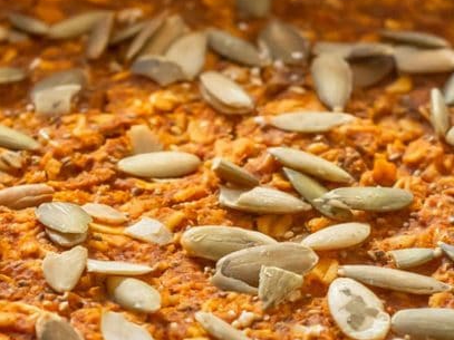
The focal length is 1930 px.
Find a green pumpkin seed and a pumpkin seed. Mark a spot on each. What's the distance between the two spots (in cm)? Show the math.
Green pumpkin seed: at (220, 240), depth ≈ 24.8 cm
Pumpkin seed: at (268, 258), depth ≈ 24.5 cm
Offset across the image ≈ 0.6 cm
Depth offset = 24.8 - 24.5 = 0.3 cm
Total distance = √(offset across the image² + depth offset²) = √(0.6² + 0.3²) = 0.7 cm
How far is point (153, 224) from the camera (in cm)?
25.1
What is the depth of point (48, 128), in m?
0.271
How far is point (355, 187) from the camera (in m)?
0.258
